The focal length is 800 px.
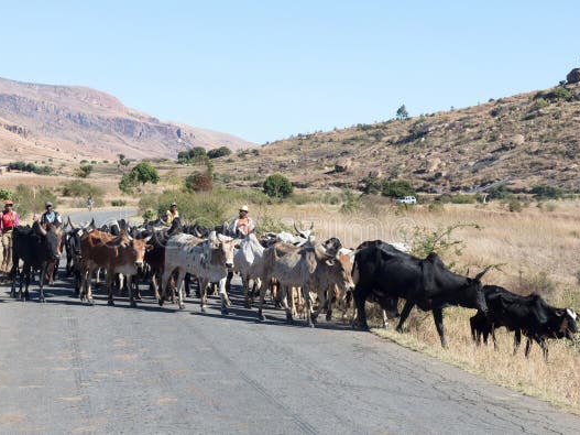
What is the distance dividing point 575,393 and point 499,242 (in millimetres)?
21164

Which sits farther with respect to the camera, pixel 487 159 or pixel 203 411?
pixel 487 159

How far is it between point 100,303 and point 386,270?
6301mm

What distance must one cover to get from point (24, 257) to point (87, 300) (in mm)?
1727

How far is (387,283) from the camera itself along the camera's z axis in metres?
14.8

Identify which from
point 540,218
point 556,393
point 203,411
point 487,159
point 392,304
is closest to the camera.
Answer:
point 203,411

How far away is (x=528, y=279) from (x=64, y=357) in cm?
1646

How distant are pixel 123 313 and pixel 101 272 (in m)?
6.33

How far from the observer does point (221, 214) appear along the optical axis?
1517 inches

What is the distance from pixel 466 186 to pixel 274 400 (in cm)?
6498

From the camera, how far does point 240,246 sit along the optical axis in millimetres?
16851

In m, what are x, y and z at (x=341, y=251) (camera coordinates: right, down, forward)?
(1.01, 0.67, 15.77)

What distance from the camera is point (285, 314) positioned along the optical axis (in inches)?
650

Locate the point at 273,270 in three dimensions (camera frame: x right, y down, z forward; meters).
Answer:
(-0.33, 1.04, 15.84)

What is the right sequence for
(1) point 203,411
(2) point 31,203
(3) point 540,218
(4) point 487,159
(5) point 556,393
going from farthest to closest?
(4) point 487,159, (2) point 31,203, (3) point 540,218, (5) point 556,393, (1) point 203,411

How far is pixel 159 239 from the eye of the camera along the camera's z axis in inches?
716

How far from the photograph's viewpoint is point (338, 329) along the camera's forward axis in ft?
48.4

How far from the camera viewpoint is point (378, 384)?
396 inches

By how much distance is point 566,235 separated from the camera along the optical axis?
3261 cm

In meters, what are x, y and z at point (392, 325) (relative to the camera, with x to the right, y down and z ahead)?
(1.97, 2.08, 15.57)

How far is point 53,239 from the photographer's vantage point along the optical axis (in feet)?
56.9

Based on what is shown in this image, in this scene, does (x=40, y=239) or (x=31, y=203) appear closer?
(x=40, y=239)

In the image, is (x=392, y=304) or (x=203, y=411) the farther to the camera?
(x=392, y=304)
